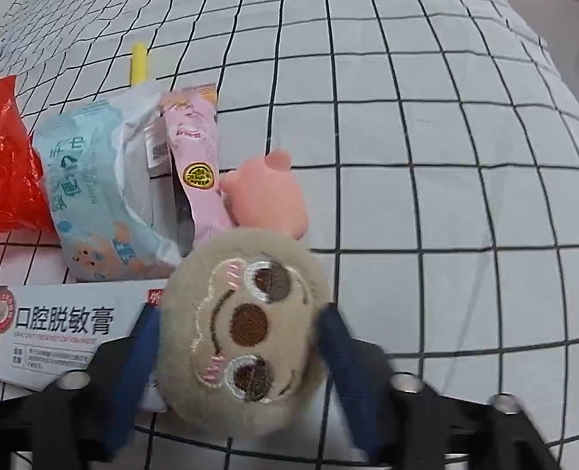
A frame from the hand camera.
<question>is pixel column 381, row 235 nearer to camera compared to pixel column 455, row 356
True or false?</question>
<answer>False.</answer>
<question>Please tell me the depth of the pink pig toy as seen from the camera. (Use 'unknown' if it's out of view.)</question>
<answer>15.4 cm.</answer>
<question>how far apart pixel column 356, row 367 and the pink wrapper located at column 193, row 149
(Use 'unknown' if it's out of view.)</question>
<answer>12.8 cm.</answer>
<question>Compute the depth of the box in camera coordinates. (Use 'unknown' if it's out of view.)</question>
<answer>13.1 cm.</answer>
<question>What is the depth value of pixel column 165, row 13?</question>
<answer>29.2 cm.</answer>
<question>Find the blue wrapper. Give the pixel, then the depth in cm. (Use 'unknown' if it's out of view.)</question>
<answer>column 98, row 184, 12.7 cm</answer>
